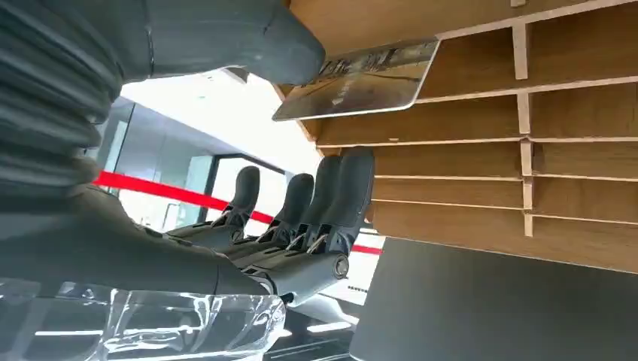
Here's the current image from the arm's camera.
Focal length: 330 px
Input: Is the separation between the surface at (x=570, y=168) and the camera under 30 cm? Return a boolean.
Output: True
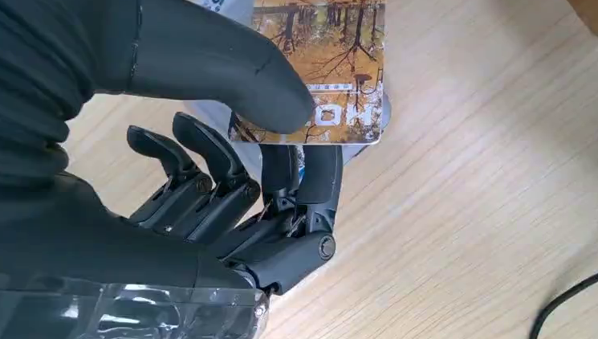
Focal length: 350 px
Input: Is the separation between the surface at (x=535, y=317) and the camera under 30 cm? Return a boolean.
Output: True
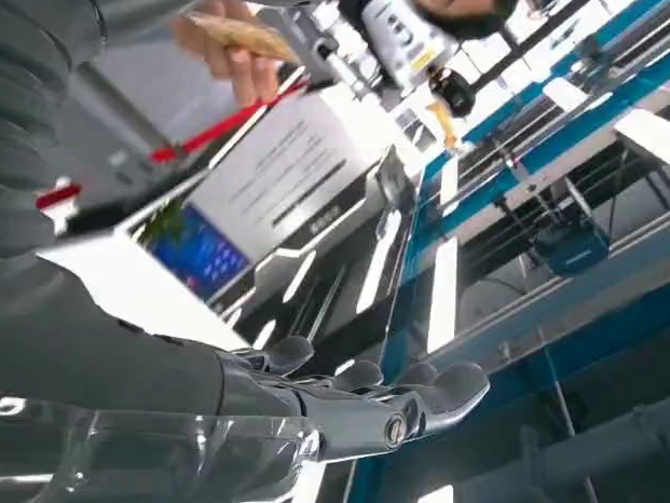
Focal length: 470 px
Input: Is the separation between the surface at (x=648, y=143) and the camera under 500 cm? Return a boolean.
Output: True
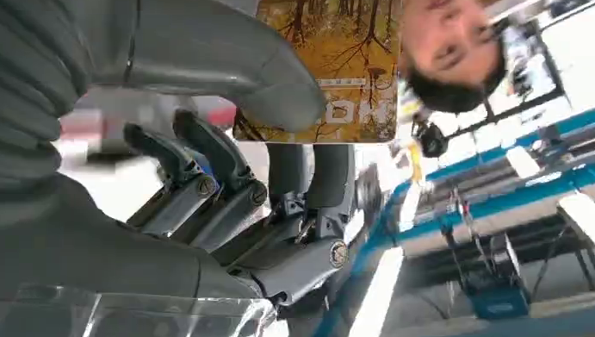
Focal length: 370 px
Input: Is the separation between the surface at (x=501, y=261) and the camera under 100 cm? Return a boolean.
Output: False
